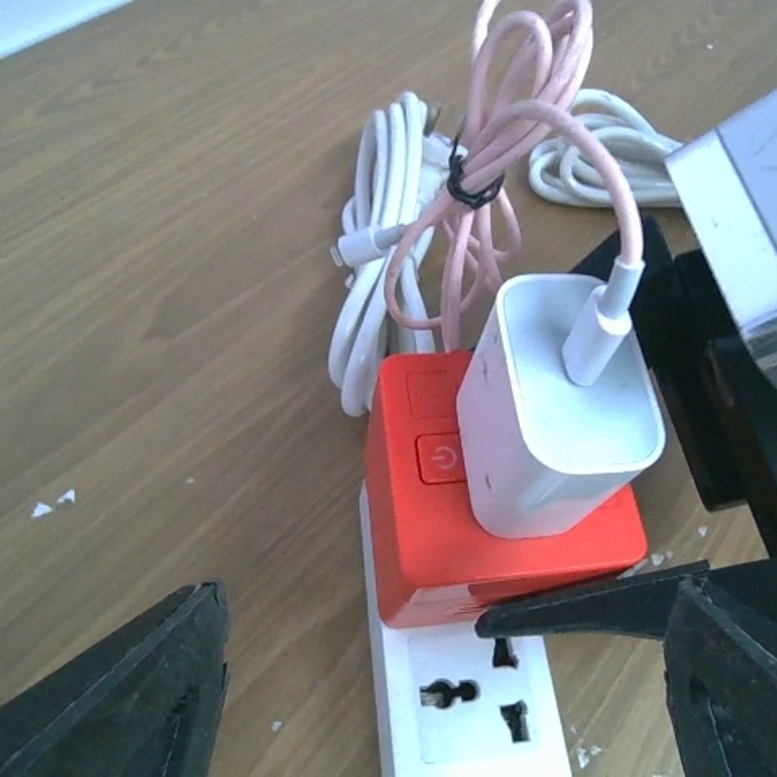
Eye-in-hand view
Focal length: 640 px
- For a narrow frame that holds only half the photo, left or right, which half should go in so the white plug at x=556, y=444 is excluded?
- left
- Pulled directly away from the camera, would the white power strip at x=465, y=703 lead the way ahead of the white plug?
- yes
- If the frame stays fixed, which way must the picture move to put the white plug in the centre, right or left?
- left
- To crop the white power strip out of the photo while keeping the white plug, which edge should you trim from: bottom or top?
- bottom
